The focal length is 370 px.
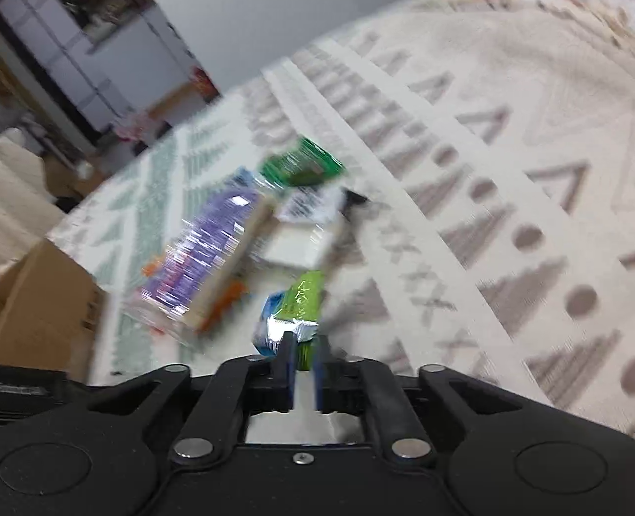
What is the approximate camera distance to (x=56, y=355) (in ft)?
0.805

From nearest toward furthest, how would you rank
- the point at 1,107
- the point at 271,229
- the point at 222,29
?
1. the point at 271,229
2. the point at 222,29
3. the point at 1,107

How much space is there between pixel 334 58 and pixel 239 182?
24.9 cm

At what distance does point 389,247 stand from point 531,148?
0.117m

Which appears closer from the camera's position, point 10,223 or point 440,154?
point 440,154

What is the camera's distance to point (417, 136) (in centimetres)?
26.7

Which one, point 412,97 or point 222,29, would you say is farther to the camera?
point 222,29

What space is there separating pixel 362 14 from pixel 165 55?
1584 mm

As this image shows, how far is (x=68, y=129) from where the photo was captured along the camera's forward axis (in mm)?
2661

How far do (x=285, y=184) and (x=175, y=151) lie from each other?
30.5 cm

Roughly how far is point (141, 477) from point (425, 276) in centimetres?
17.2

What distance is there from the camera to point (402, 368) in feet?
0.545

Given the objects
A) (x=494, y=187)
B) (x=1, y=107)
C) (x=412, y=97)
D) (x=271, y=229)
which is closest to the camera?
(x=494, y=187)

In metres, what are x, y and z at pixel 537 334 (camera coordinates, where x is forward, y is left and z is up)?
(0.140, -0.097, -0.034)

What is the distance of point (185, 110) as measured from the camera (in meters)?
2.146

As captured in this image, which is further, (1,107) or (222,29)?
(1,107)

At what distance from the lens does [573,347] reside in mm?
127

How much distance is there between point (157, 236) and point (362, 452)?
367 mm

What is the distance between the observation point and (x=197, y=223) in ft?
0.827

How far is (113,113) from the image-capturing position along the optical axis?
276.0 cm

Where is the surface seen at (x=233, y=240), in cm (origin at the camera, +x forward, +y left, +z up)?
(23.5, 5.4, 1.1)

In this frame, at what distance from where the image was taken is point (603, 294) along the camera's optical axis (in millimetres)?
132

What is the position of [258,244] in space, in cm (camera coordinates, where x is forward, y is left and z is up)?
(24.9, 4.0, 0.9)
